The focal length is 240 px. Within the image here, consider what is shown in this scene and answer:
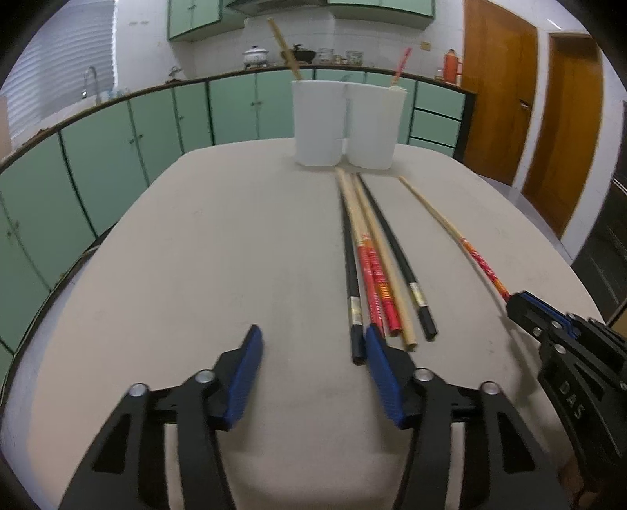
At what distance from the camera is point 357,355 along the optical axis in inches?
4.51

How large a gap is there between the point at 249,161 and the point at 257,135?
1725mm

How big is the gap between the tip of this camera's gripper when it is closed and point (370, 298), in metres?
0.040

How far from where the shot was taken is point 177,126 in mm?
1324

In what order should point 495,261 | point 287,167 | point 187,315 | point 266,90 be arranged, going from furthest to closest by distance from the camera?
point 266,90
point 287,167
point 495,261
point 187,315

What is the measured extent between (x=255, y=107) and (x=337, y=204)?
1860 mm

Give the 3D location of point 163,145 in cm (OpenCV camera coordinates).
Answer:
(-102.8, -82.7, 125.2)

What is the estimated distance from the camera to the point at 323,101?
24.4 centimetres

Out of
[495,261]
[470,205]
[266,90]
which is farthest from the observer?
[266,90]

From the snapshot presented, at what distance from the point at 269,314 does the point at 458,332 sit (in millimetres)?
118

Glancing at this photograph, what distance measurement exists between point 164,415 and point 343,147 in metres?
0.362

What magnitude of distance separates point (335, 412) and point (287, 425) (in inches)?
0.91

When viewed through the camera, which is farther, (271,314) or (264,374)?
(271,314)

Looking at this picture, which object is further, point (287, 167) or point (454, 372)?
point (287, 167)

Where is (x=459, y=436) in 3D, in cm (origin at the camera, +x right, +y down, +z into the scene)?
(7.2, 8.4, 8.0)

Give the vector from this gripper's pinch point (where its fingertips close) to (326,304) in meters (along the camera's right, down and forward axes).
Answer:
(0.008, -0.012, 0.013)

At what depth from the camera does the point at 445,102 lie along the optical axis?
1213 millimetres

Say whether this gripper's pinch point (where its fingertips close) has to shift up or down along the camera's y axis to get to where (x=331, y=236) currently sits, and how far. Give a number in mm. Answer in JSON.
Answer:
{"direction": "up", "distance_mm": 59}

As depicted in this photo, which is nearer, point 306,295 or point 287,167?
point 306,295

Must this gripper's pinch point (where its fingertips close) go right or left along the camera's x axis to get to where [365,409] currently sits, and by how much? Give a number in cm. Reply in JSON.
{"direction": "right", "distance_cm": 2.4}

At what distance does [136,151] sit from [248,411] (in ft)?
5.245

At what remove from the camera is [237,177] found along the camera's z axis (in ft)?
0.924

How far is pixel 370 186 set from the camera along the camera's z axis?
0.266m

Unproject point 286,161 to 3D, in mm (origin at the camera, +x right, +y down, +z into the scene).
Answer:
(-40, -154, 326)

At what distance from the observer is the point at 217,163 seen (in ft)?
1.084

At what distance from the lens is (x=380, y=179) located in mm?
285

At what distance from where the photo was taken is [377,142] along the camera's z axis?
285 mm
